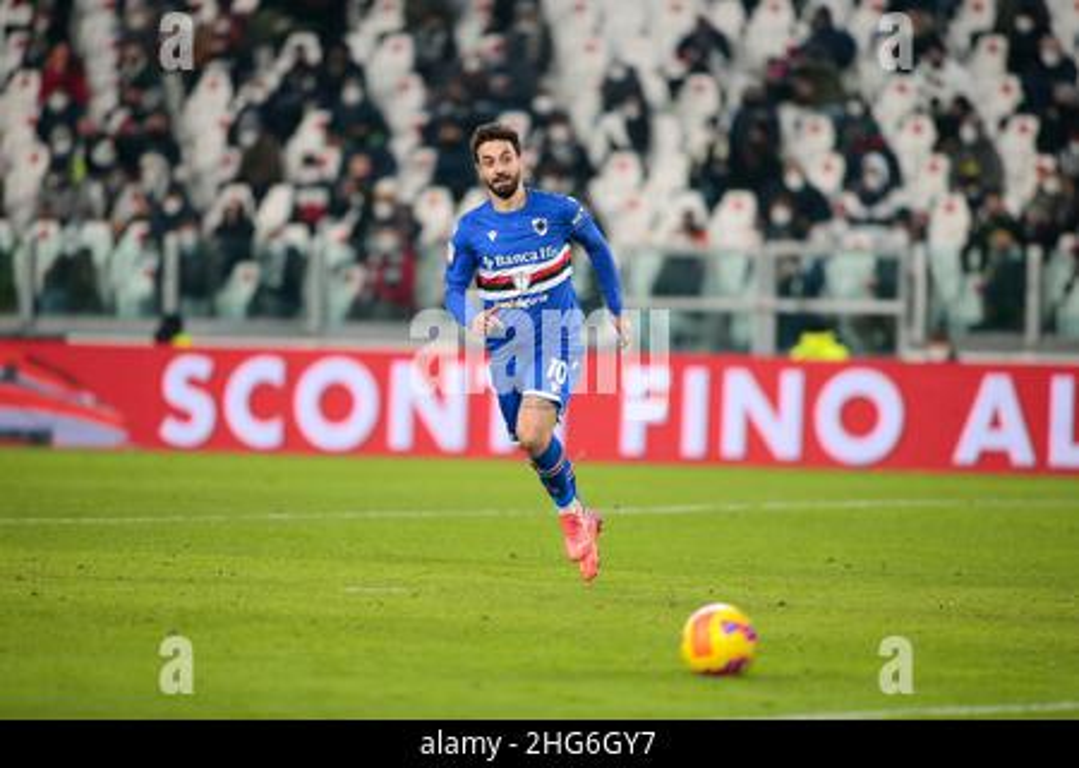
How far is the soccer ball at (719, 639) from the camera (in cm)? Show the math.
Opposite edges: (680, 638), (758, 638)
Actual size ≈ 32.3 cm
Apparent size = 758 - 680 = 78 px
Focal length ≈ 2390 px
Depth = focal length * actual size / apparent size = 2390 * 32.3 / 78 = 989.7 cm
